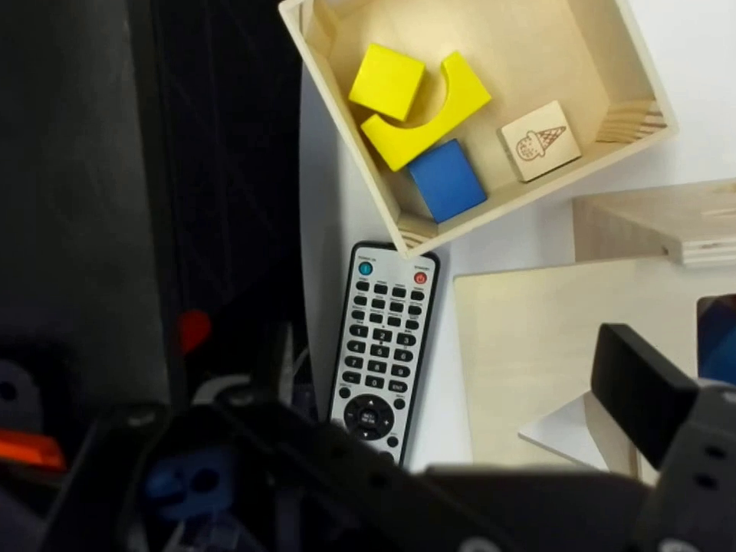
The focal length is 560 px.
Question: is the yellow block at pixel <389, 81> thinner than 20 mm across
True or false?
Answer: False.

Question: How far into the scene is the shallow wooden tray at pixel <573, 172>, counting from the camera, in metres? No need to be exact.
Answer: The camera is 0.26 m from the shallow wooden tray at pixel <573, 172>.

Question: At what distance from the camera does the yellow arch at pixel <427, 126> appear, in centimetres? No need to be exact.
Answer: That's 29 cm.

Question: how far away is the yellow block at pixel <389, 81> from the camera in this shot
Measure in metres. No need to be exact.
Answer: Approximately 0.28 m.

